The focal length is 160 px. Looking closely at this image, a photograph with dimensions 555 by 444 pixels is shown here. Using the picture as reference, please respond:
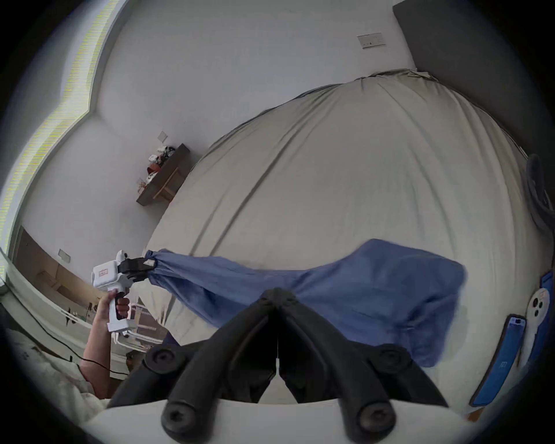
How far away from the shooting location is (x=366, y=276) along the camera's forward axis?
212 millimetres

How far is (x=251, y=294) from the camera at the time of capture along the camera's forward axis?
26.0cm

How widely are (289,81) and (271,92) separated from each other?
0.16 metres

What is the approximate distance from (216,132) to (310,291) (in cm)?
165.6

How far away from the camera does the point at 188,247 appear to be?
569mm

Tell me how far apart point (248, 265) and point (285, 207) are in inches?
6.48

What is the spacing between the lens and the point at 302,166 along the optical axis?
1.504 ft

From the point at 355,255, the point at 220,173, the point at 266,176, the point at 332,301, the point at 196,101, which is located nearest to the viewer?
the point at 332,301

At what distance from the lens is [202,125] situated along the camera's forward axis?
1322mm

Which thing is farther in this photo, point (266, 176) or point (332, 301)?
point (266, 176)

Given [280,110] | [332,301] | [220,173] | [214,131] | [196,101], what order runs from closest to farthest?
[332,301]
[220,173]
[280,110]
[196,101]
[214,131]

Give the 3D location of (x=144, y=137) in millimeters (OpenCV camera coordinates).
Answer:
(-1700, -1090, 1463)

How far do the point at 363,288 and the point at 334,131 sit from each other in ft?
1.63

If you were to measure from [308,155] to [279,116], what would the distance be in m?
0.60

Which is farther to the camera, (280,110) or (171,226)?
(280,110)

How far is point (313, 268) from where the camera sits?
276 millimetres

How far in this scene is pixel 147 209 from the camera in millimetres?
1876

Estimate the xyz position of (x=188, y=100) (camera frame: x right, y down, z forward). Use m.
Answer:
(-0.808, -1.114, 1.080)

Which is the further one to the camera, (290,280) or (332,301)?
(290,280)

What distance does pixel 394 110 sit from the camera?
385 millimetres

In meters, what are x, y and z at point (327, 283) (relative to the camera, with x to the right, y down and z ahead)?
(0.076, 0.091, 0.229)

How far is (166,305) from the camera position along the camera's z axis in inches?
17.49

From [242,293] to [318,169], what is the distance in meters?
0.35
